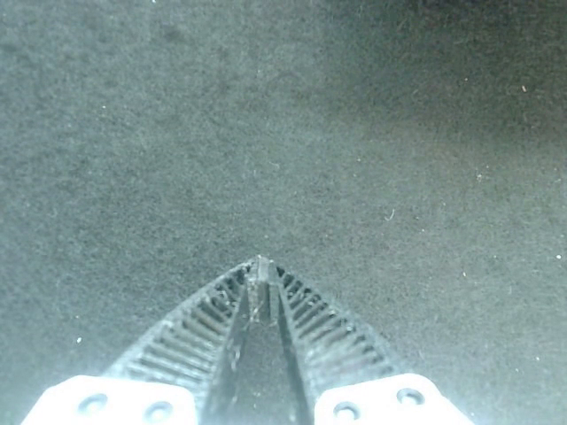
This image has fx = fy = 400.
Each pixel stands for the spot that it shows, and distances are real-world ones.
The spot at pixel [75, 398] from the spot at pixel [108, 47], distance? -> ~14.6 centimeters
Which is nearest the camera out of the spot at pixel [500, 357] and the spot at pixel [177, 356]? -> the spot at pixel [177, 356]
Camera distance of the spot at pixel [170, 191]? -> ~16.9 centimeters
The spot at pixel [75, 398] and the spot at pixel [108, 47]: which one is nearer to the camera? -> the spot at pixel [75, 398]
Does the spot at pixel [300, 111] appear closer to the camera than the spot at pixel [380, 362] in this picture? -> no
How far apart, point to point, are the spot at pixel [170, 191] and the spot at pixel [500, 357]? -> ~15.7 centimeters
